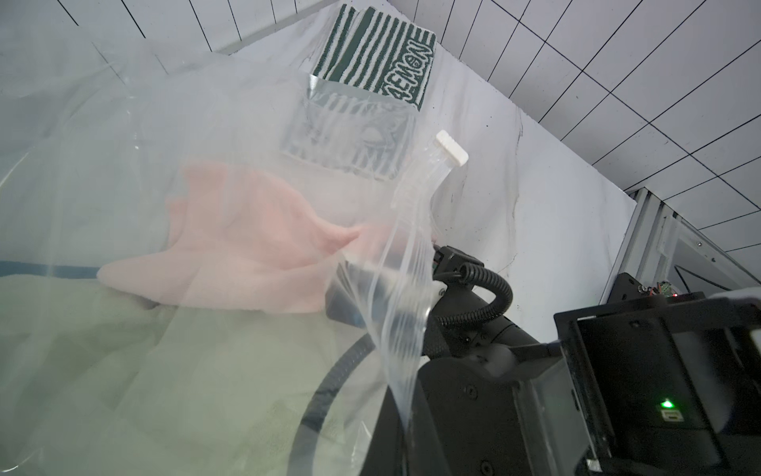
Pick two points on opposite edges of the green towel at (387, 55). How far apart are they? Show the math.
Physical size ≈ 18.8 cm
Edge pixels: (329, 37), (430, 69)
Size in the image = √((430 - 329)² + (69 - 37)²) = 106 px
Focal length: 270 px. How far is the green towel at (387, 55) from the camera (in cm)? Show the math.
Distance = focal length × physical size / size in the image = 270 × 18.8 / 106 = 47.9 cm
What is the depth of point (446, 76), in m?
0.504
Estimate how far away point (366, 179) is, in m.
0.397
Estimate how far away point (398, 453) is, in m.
0.063
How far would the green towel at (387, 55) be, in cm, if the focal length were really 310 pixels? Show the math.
Distance = focal length × physical size / size in the image = 310 × 18.8 / 106 = 55.0 cm
